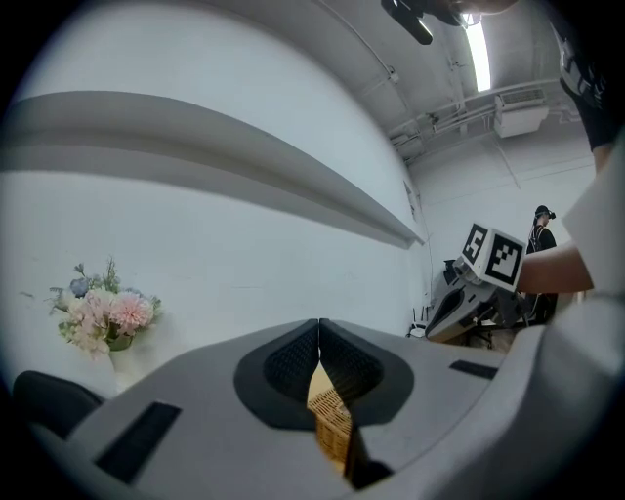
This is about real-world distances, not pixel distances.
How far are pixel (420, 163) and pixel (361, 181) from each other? 266.6 centimeters
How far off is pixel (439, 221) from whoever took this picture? 200.7 centimeters
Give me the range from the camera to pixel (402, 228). 128.5 centimeters
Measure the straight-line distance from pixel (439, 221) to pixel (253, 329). 285.5 centimeters
